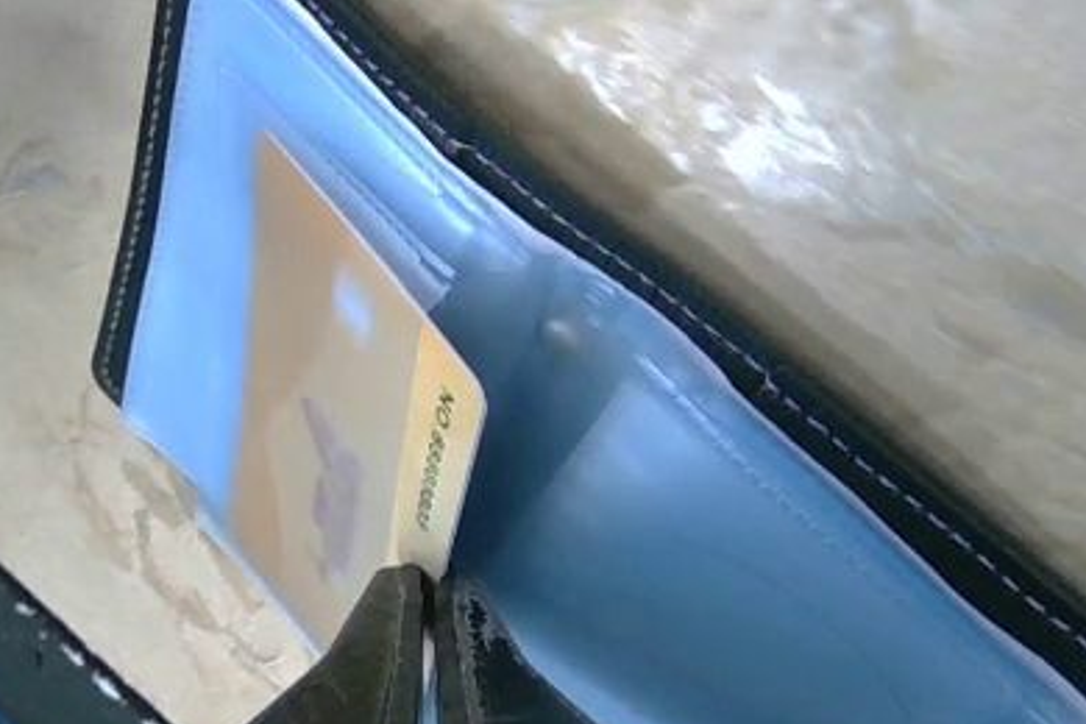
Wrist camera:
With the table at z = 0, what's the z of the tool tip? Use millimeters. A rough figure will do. 17 millimeters
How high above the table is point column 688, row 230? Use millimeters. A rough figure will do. 0 millimeters
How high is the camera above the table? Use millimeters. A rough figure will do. 112 millimeters
